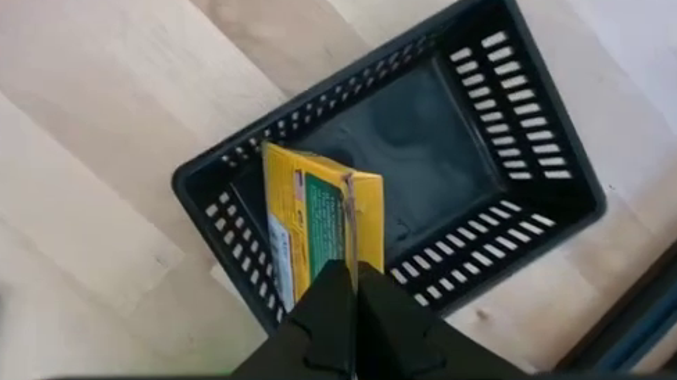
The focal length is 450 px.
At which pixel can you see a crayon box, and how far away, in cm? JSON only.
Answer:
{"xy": [323, 221], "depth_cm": 12.6}

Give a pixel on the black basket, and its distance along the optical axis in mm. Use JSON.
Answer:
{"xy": [534, 207], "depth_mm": 234}

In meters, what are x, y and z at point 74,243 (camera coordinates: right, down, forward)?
(-0.131, 0.026, 0.213)

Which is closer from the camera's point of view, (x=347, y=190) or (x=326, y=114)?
(x=347, y=190)

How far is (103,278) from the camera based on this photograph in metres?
0.22

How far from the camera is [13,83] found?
0.661 feet

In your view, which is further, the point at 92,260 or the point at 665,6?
the point at 665,6

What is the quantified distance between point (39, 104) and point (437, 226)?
0.684 feet

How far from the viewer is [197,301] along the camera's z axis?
22.8 cm

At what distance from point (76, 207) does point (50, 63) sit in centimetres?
6.9

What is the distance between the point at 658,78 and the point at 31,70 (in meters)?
0.33

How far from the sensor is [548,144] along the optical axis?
8.52 inches

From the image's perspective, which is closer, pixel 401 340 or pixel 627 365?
pixel 401 340

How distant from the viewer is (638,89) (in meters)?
0.27

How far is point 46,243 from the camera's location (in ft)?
0.69

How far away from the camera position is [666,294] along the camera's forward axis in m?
0.26

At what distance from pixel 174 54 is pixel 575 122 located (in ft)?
0.71

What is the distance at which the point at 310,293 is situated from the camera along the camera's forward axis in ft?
0.28

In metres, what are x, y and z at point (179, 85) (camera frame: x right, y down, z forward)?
(-0.078, -0.051, 0.217)
